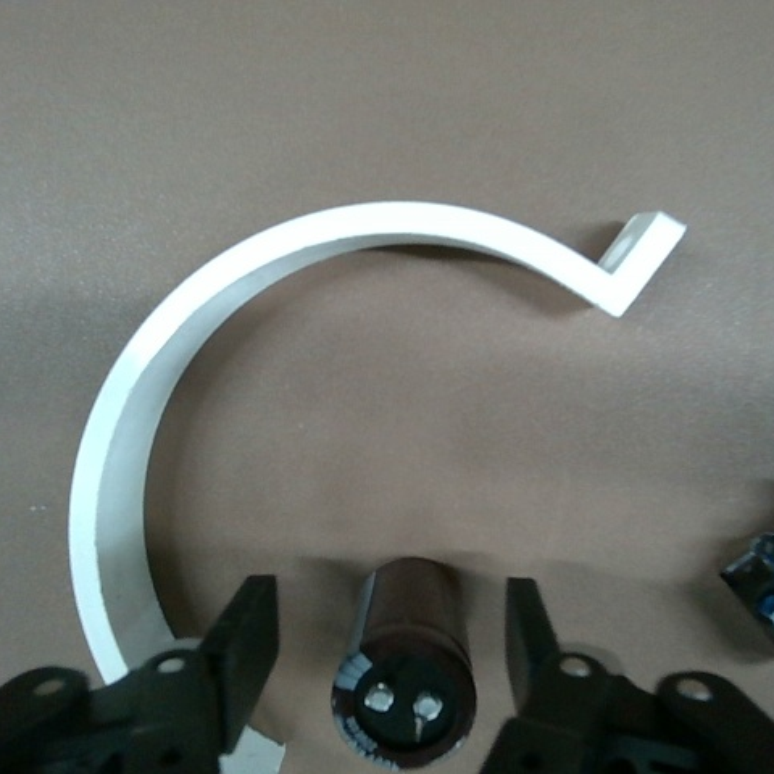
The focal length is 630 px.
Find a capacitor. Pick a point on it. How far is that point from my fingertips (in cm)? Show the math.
Where the fingertips would meet: pixel (389, 630), depth ≈ 16.4 cm
Capacitor: pixel (405, 653), depth ≈ 12.1 cm
Ahead = object depth − fingertip depth = 12.1 − 16.4 = -4.3 cm
Right of the fingertips ≈ 0.6 cm
Down from the fingertips ≈ -1.2 cm
Straight-line distance = √(ahead² + right² + down²) = √((-4.3)² + 0.6² + (-1.2)²) = 4.5 cm
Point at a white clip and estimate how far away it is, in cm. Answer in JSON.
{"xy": [145, 436], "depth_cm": 15.7}
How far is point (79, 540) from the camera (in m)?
0.144
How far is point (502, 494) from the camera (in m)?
0.167
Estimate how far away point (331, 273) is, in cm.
16.2
